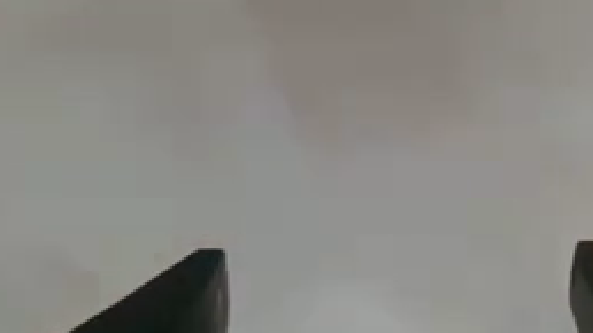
Can you tell how far the spot at pixel (47, 258) is from the camera? Answer in a sentence.
The distance between the lens and the spot at pixel (47, 258) is 13.8 centimetres.
What's the distance to the spot at pixel (378, 136) from the camera position? Answer in a sentence.
The spot at pixel (378, 136) appears at a camera distance of 13.3 centimetres.
10 centimetres: is the spot at pixel (509, 304) farther than that from the camera?
Yes
Tell me the distance from the viewpoint to the spot at pixel (256, 189). Answer in a sentence.
Measured from the camera, the spot at pixel (256, 189) is 13.6 centimetres away.
